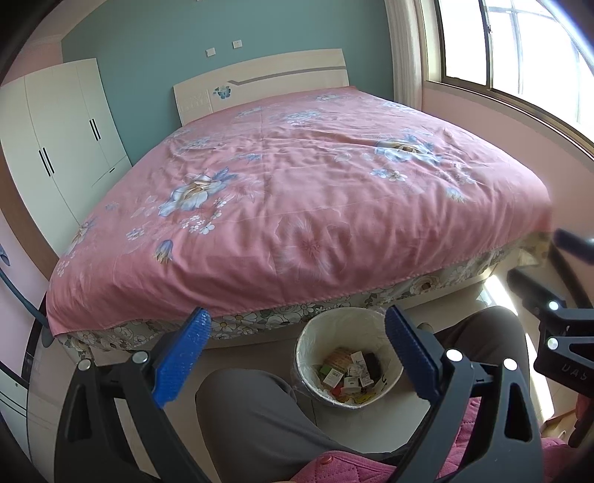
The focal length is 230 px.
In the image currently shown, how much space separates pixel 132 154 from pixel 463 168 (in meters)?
3.085

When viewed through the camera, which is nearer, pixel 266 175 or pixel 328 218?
pixel 328 218

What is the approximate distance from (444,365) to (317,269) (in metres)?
0.333

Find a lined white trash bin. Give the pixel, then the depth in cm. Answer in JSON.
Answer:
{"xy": [348, 362], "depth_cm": 65.1}

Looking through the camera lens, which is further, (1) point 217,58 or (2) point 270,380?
(1) point 217,58

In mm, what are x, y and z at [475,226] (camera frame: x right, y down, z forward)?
(384, -45, 385)

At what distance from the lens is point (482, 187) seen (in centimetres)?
39.8

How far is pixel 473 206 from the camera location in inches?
14.85

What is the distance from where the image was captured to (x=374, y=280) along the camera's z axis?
16.77 inches

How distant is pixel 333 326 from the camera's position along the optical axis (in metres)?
0.576

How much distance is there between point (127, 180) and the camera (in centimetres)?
88.4

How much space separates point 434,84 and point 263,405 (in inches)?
92.17

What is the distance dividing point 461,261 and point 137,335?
872 millimetres

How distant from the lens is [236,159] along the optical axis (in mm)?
679

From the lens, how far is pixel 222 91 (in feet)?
5.851

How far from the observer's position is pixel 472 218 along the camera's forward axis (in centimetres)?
37.9

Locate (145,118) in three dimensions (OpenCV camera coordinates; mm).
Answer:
(-1734, -1439, 1815)

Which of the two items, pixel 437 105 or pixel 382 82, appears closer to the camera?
pixel 437 105
